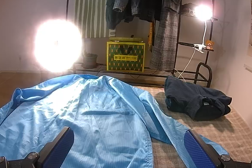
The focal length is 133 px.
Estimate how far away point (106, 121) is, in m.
0.449
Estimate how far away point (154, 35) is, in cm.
107.1
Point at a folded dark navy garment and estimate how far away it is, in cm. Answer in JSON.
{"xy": [198, 101], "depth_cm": 50.0}
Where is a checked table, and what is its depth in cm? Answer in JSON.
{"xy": [224, 127], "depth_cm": 43.0}
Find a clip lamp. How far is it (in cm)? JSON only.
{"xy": [203, 12], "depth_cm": 76.7}
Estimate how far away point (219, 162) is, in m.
0.061
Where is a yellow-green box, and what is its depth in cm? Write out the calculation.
Position in the image: (125, 57)
Edge pixels: (106, 55), (144, 57)
Size in pixels = sqrt((144 - 106)^2 + (57 - 55)^2) = 38 px
True size: about 34.5 cm
Distance from the camera = focal length * true size / size in pixels = 133 * 34.5 / 38 = 120.8 cm
